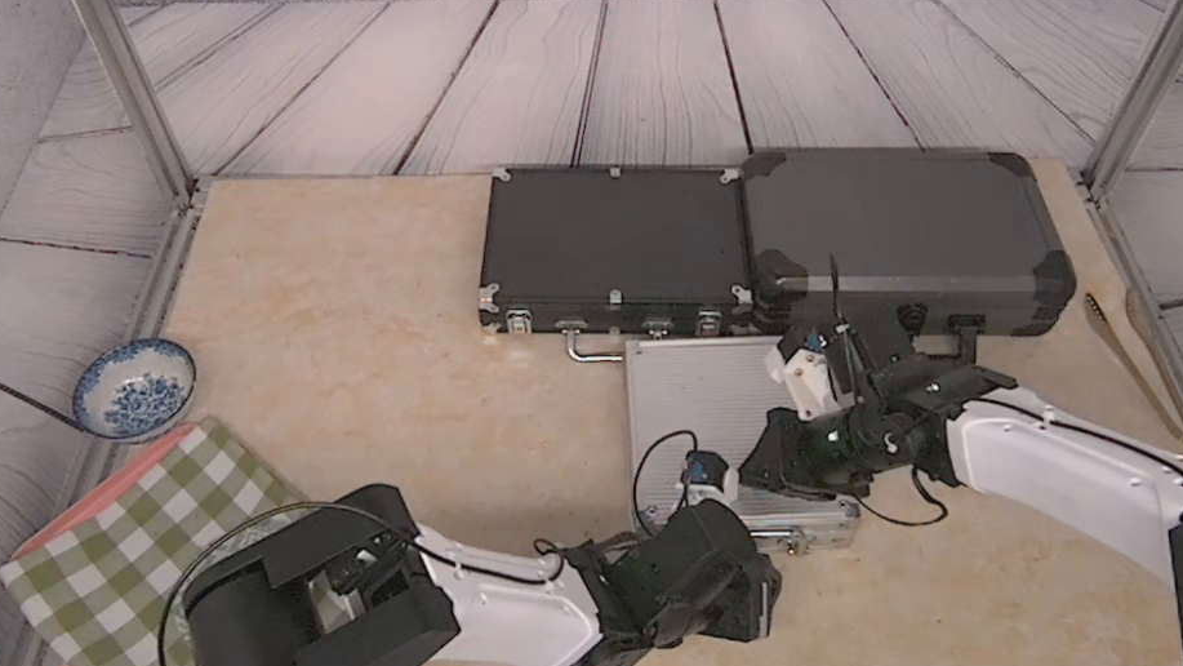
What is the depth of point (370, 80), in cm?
116.5
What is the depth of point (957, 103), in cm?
119.6
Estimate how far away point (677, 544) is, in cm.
68.9
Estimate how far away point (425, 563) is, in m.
0.512
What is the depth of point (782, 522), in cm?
86.7
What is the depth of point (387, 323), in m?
1.094
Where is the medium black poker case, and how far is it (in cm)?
(595, 257), 107.8 cm
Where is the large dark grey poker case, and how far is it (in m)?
(875, 231), 1.093 m
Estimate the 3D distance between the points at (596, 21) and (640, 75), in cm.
9.2
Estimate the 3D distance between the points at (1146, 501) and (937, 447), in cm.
15.7
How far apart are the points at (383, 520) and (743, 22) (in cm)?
77.6
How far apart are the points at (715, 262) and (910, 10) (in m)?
0.359
